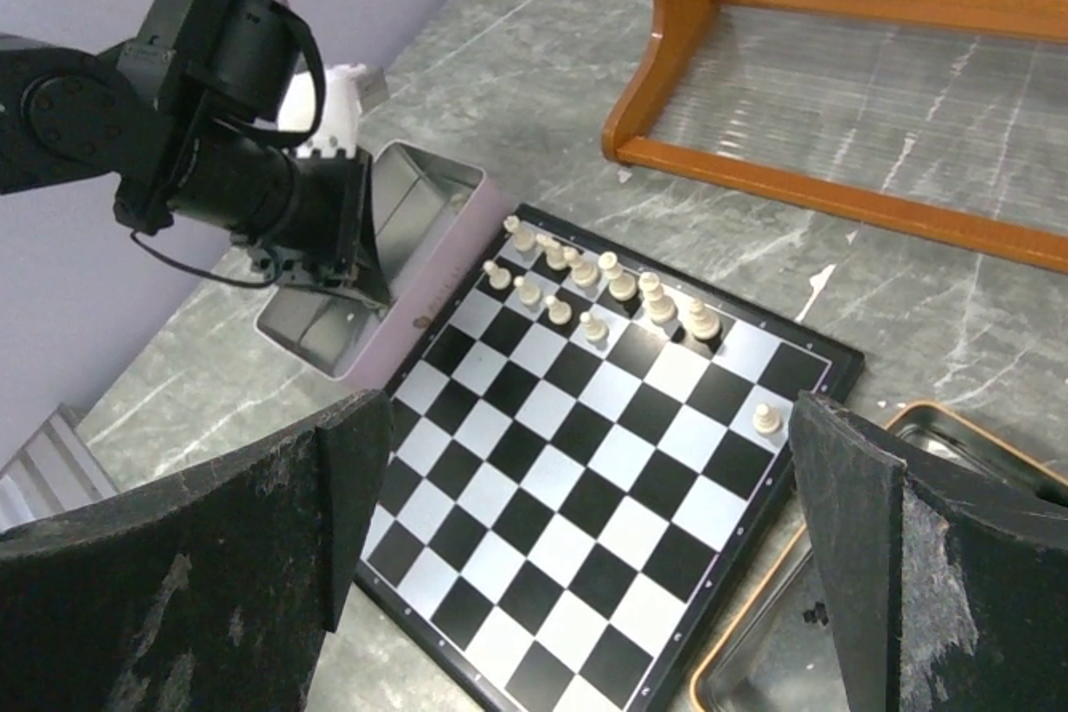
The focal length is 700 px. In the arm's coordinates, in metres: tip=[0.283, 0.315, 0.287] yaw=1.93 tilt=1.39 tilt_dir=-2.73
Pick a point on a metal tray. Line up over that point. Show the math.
Metal tray: at (769, 668)
Where the gripper would land: (756, 591)
Gap right in the picture ≈ 0.001 m
Gap up in the picture ≈ -0.037 m
Picture right, in the arm's axes = (cos(yaw), sin(yaw)) = (cos(1.93), sin(1.93)) = (-0.352, 0.936)
Picture up, in the arm's axes = (-sin(yaw), cos(yaw)) = (-0.936, -0.352)
Move = gap right * picture right + gap up * picture up = 0.001 * (-0.352, 0.936) + (-0.037) * (-0.936, -0.352) = (0.034, 0.014) m
Target = tip + move = (0.283, 0.315) + (0.034, 0.014) = (0.317, 0.329) m
Distance to move = sqrt(0.034^2 + 0.014^2) = 0.037 m
Lined up already (within 0.02 m)? 0.037 >= 0.02, so no
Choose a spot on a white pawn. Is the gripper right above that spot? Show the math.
White pawn: at (496, 272)
Where the gripper would land: (756, 591)
Gap right in the picture ≈ -0.163 m
Gap up in the picture ≈ 0.223 m
Picture right, in the arm's axes = (cos(yaw), sin(yaw)) = (cos(1.93), sin(1.93)) = (-0.352, 0.936)
Picture up, in the arm's axes = (-sin(yaw), cos(yaw)) = (-0.936, -0.352)
Move = gap right * picture right + gap up * picture up = -0.163 * (-0.352, 0.936) + 0.223 * (-0.936, -0.352) = (-0.151, -0.231) m
Target = tip + move = (0.283, 0.315) + (-0.151, -0.231) = (0.132, 0.084) m
Distance to move = sqrt((-0.151)^2 + (-0.231)^2) = 0.276 m
Lined up (within 0.02 m)? 0.276 >= 0.02, so no
